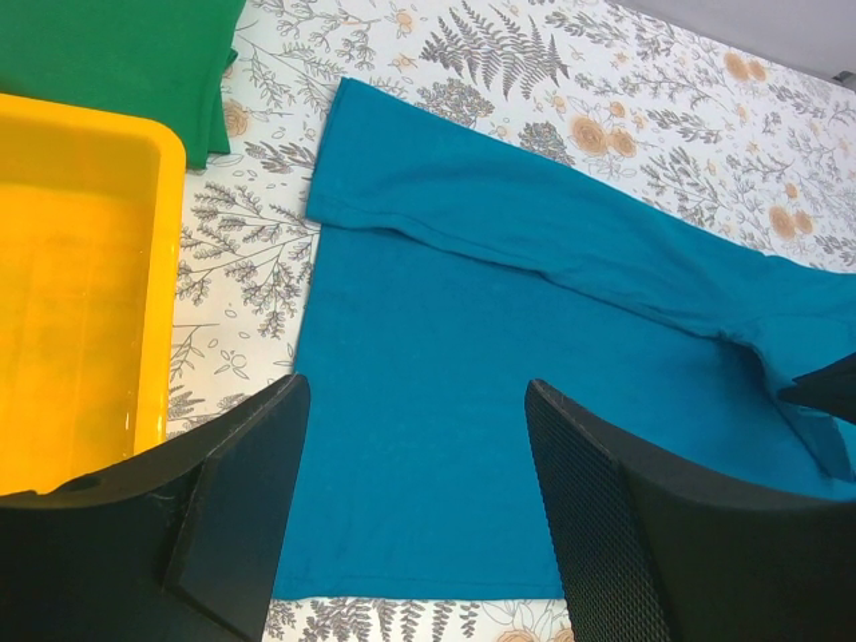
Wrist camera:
<question>Camera view: the cloth at (464, 246) left or right of the gripper?</question>
<answer>Right.</answer>
<question>With 90 mm more along my pointing direction, would I still be short of the cloth at (464, 246)?</question>
<answer>Yes.</answer>
